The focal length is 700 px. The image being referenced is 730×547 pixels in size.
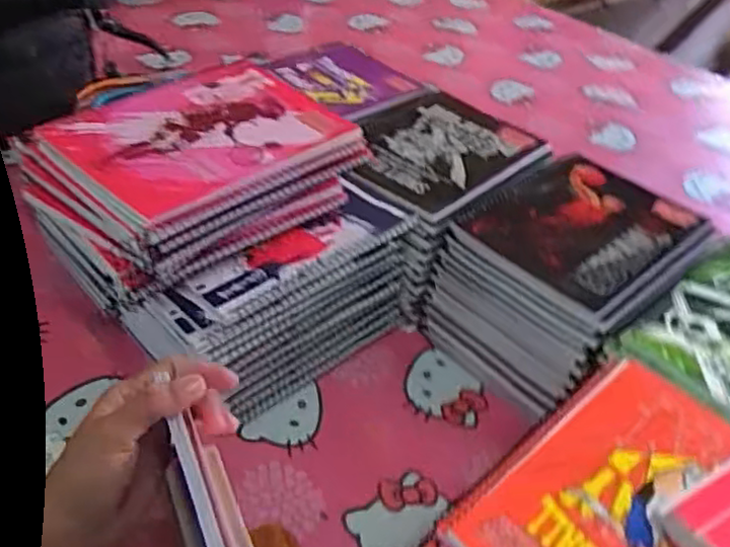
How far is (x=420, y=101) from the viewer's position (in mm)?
751

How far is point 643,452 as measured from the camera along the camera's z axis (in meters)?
0.43

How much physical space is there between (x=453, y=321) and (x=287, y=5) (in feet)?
2.90

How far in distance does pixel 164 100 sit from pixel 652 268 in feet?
1.37

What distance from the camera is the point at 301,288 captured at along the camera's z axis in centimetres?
53.1

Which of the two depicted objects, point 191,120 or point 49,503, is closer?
point 49,503

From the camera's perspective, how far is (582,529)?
1.276 ft

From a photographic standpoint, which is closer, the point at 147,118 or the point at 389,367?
the point at 147,118

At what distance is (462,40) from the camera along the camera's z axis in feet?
3.88

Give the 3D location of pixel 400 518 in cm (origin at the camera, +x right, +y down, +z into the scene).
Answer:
(2.6, 17.8, 51.1)

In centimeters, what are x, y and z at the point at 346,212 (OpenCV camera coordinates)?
(-1.6, -5.2, 59.3)

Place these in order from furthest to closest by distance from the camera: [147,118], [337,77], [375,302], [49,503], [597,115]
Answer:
[597,115], [337,77], [375,302], [147,118], [49,503]

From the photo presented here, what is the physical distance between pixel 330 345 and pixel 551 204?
237 mm

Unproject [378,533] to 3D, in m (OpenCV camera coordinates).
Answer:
(0.010, 0.186, 0.502)

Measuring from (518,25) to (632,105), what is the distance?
1.057 feet

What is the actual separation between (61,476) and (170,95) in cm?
32.3

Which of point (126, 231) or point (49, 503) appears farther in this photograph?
point (126, 231)

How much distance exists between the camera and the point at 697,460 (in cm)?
43.4

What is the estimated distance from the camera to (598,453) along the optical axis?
430 mm

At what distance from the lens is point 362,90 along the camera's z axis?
76.9cm

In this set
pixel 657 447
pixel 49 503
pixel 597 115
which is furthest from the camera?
pixel 597 115

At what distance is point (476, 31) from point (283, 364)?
82.0cm

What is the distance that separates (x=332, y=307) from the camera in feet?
1.88
